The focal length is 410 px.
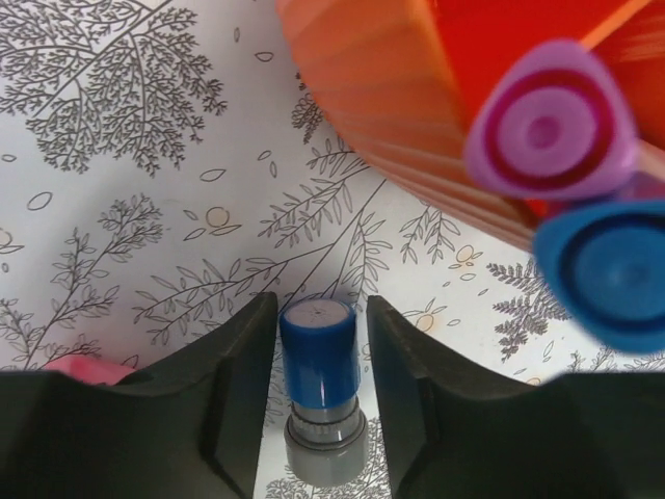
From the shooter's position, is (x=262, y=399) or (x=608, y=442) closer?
(x=608, y=442)

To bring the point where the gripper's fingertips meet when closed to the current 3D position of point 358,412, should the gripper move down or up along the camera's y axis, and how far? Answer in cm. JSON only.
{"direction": "down", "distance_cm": 4.2}

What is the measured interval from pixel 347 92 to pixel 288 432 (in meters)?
0.13

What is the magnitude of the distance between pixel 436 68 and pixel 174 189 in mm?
106

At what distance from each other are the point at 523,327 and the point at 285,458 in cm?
12.5

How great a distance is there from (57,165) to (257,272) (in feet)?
0.23

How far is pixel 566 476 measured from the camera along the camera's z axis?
1.28 inches

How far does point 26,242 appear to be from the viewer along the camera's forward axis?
12.4 centimetres

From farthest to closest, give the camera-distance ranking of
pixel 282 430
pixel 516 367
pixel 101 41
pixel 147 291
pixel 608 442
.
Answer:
pixel 516 367 → pixel 282 430 → pixel 147 291 → pixel 101 41 → pixel 608 442

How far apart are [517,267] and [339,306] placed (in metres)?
0.09

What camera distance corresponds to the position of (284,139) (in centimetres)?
13.4

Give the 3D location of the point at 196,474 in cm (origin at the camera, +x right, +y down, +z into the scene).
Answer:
(-2.1, 3.6, 6.6)

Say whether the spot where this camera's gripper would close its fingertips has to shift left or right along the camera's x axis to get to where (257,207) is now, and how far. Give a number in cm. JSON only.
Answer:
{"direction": "left", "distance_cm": 2.2}

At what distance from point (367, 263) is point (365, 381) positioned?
55 mm

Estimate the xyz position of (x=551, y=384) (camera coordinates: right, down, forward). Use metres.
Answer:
(0.019, 0.011, 0.034)

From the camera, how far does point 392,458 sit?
0.09 metres

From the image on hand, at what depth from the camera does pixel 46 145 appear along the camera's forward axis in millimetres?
117

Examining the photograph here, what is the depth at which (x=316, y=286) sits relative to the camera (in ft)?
0.51

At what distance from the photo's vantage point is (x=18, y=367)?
0.14 meters

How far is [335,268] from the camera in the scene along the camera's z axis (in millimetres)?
155

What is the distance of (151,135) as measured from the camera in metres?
0.12

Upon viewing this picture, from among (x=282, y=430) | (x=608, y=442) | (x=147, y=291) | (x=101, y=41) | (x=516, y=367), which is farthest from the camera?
(x=516, y=367)

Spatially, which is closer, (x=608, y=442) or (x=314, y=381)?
(x=608, y=442)

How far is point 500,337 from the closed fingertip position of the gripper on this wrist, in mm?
95

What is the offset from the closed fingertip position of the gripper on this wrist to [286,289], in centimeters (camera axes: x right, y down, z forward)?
(-1.3, -0.4, 0.3)

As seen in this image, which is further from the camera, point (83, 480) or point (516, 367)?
point (516, 367)

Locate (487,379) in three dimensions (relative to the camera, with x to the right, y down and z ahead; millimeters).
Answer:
(30, 23, 73)
